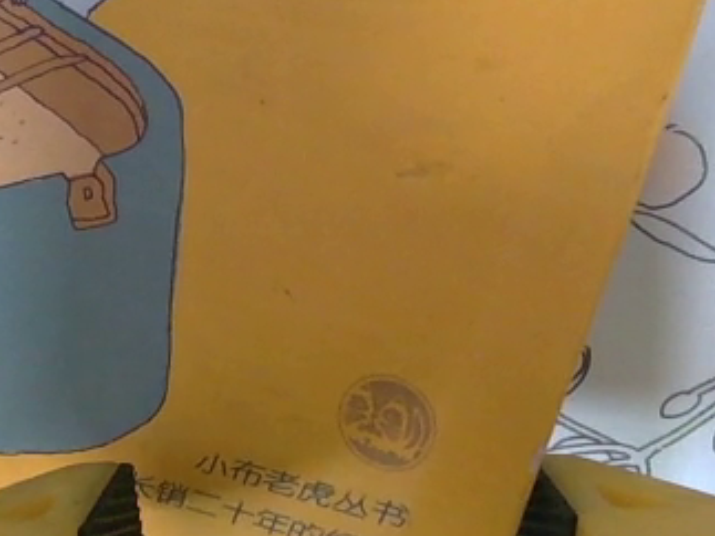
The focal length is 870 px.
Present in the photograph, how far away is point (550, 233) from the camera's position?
8.7 cm

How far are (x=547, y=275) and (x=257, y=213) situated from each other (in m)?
0.031

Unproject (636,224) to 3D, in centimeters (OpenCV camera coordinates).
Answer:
(3.2, -0.5, 10.0)

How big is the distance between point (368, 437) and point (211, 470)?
0.019m

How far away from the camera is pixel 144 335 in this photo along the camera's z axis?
98 millimetres

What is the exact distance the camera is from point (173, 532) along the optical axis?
0.104 metres

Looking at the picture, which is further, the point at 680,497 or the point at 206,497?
the point at 206,497

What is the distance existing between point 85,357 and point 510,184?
5.2cm

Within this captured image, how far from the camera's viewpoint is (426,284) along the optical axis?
0.298 feet

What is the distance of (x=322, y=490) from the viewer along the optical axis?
10.0cm

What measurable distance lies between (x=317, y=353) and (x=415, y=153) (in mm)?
24

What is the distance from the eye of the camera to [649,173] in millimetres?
98

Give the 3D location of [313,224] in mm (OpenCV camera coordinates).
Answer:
(-5, -5, 91)

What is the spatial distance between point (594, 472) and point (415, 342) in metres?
0.021

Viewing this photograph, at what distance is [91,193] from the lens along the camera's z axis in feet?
0.310

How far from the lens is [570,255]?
3.46 inches

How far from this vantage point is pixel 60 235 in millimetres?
96

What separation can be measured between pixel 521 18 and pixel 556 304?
2.9 cm

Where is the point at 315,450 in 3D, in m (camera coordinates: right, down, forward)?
(-0.005, 0.020, 0.098)
